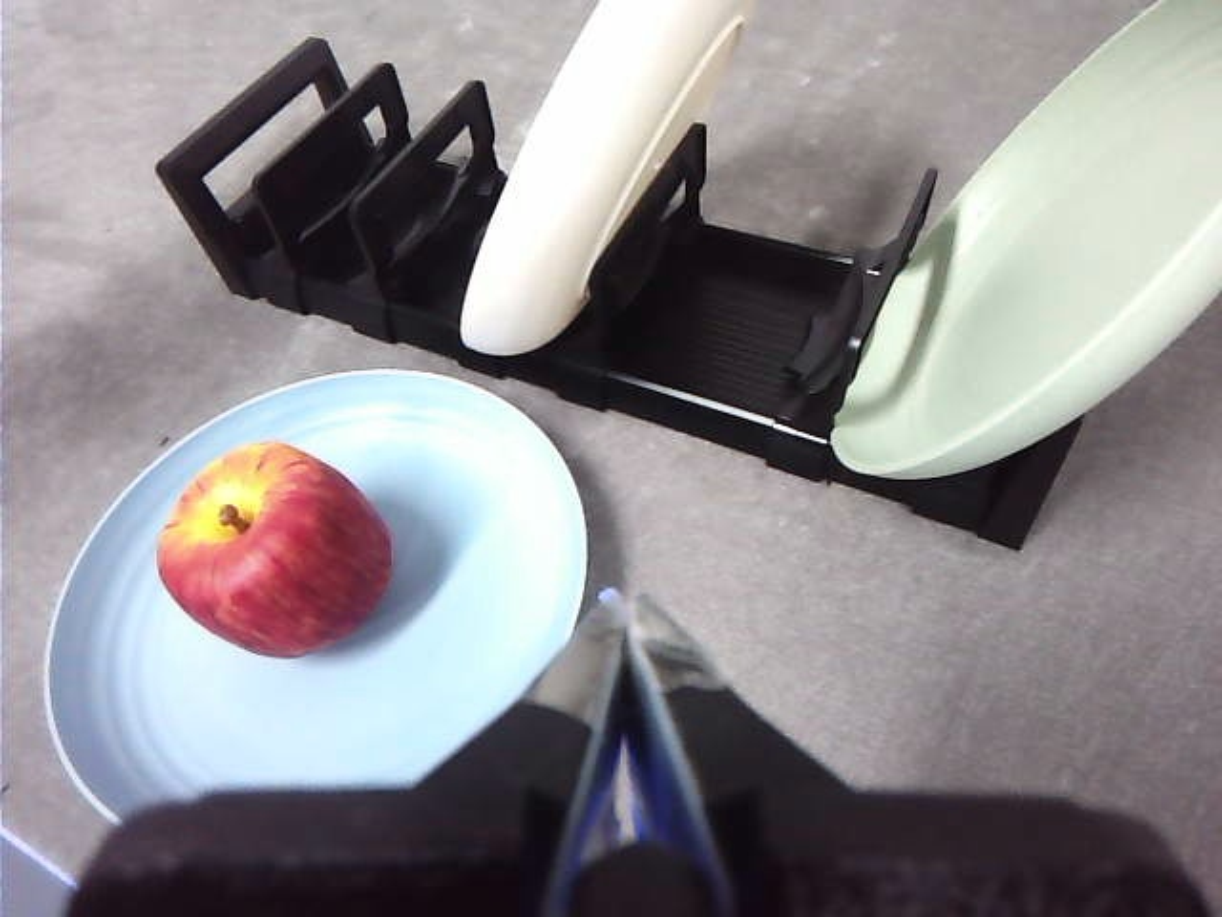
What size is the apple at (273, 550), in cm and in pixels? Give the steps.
Real size ≈ 7.5 cm
Edge pixels: (180, 497), (372, 607)
Apparent size = sqrt((372 - 180)^2 + (607 - 497)^2) = 221 px
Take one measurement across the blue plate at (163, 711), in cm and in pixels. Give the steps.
Real size ≈ 19.8 cm
Edge pixels: (56, 617), (585, 553)
Apparent size = sqrt((585 - 56)^2 + (617 - 553)^2) = 533 px
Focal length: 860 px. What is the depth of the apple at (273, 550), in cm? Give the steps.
Distance = focal length * real size / apparent size = 860 * 7.5 / 221 = 29.2 cm
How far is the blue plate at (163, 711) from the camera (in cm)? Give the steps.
Distance = focal length * real size / apparent size = 860 * 19.8 / 533 = 31.9 cm
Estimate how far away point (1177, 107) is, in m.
0.297
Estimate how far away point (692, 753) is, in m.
0.086
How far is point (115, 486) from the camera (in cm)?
38.8
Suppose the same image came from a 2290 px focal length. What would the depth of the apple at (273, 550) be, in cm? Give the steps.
Distance = focal length * real size / apparent size = 2290 * 7.5 / 221 = 77.7 cm
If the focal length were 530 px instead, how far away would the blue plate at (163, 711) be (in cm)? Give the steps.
Distance = focal length * real size / apparent size = 530 * 19.8 / 533 = 19.7 cm
